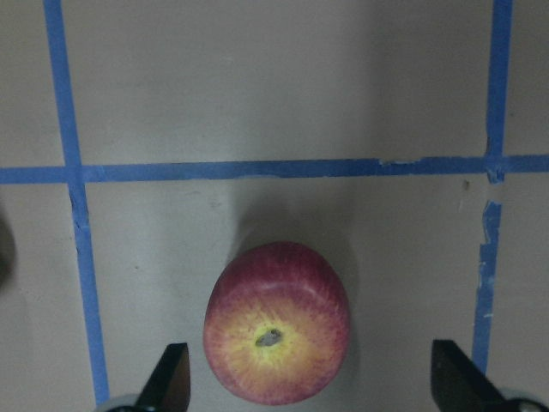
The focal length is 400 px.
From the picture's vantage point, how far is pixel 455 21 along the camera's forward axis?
204 millimetres

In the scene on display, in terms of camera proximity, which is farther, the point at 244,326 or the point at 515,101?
the point at 515,101

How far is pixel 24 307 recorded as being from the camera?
250 mm

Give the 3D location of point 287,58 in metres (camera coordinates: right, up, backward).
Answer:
(0.006, 0.079, -0.211)

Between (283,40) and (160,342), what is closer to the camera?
(283,40)

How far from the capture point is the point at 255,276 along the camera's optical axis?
0.185m

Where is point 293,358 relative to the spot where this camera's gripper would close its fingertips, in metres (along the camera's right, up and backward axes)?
(-0.005, -0.011, -0.021)

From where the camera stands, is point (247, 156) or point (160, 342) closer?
point (247, 156)

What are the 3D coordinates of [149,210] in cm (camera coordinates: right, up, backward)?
(-7.4, -0.2, -23.3)

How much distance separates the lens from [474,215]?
0.225 metres

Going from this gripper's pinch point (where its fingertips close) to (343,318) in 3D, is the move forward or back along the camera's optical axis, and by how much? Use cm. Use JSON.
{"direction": "forward", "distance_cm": 2.5}

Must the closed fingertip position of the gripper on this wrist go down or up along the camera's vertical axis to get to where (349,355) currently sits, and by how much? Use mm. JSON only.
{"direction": "down", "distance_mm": 35}

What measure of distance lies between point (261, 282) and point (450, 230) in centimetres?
11.8

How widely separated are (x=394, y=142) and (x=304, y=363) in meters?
0.124

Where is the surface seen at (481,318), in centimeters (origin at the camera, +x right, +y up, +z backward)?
(12.3, -6.6, -23.9)

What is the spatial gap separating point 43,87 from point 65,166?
0.044 meters

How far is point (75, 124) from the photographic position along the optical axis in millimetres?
223

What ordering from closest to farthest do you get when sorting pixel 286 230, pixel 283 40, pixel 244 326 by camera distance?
pixel 244 326, pixel 283 40, pixel 286 230

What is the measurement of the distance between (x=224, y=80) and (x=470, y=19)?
0.430ft

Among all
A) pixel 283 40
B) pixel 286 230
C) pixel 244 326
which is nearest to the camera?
pixel 244 326

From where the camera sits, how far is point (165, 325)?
0.249 metres

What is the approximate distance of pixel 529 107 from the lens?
8.32 inches

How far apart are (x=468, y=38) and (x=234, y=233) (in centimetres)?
16.3

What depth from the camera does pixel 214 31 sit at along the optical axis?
0.688ft

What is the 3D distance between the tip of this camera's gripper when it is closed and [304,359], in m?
0.024

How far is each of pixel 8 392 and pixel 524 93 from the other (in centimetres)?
36.6

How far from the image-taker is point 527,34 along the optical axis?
0.204 m
